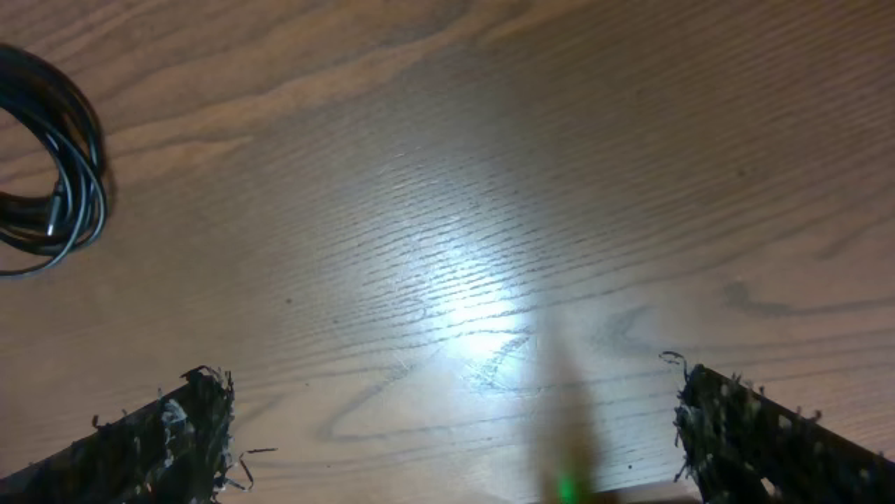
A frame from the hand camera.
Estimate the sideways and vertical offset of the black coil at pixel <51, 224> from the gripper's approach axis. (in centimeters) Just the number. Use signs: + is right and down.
-24.9, 3.2
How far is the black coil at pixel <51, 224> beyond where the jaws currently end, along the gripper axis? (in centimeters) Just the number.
19.1
